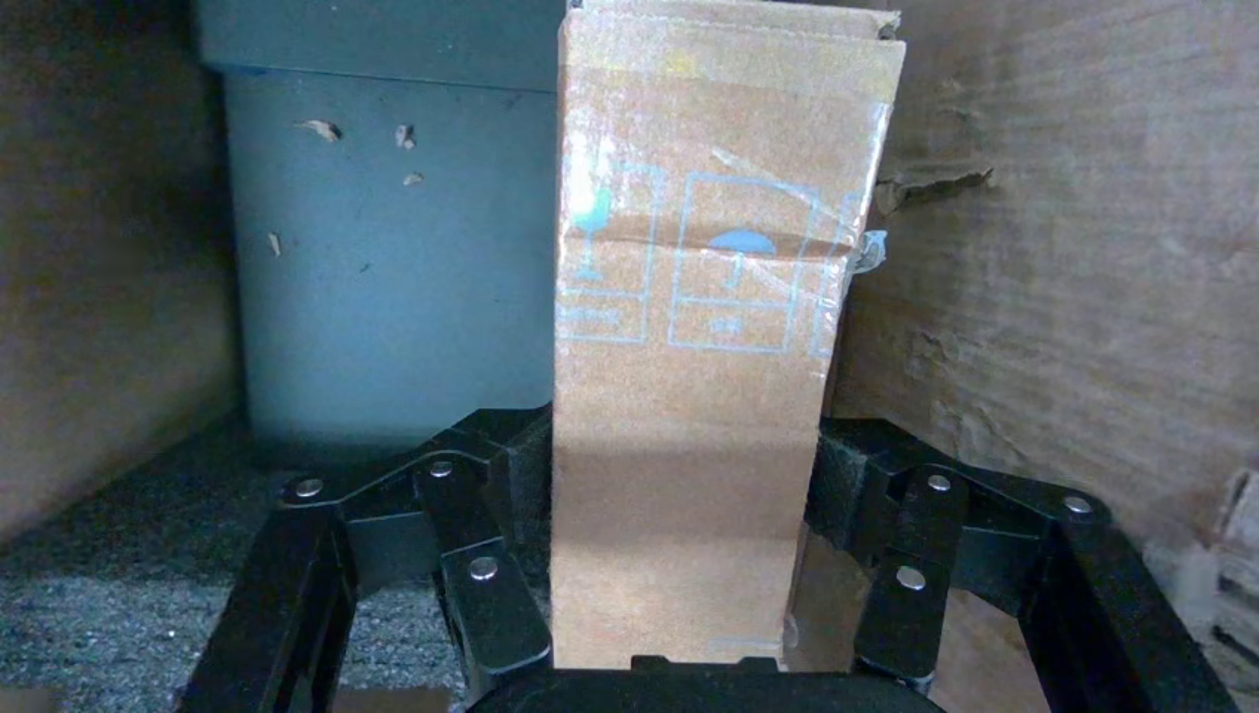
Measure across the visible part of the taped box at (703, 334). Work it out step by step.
Physical span ~ 5.3 cm
Edge pixels: (554, 332), (836, 337)
Span in pixels = sqrt((836 - 554)**2 + (337 - 332)**2) = 282 px
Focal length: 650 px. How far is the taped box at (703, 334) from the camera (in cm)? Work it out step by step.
Depth = focal length * physical span / span in pixels = 650 * 5.3 / 282 = 12.2 cm
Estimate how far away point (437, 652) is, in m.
0.229
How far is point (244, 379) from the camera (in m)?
0.304
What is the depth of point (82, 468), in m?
0.261
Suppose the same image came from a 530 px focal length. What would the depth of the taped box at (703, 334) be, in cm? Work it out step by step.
Depth = focal length * physical span / span in pixels = 530 * 5.3 / 282 = 10.0 cm
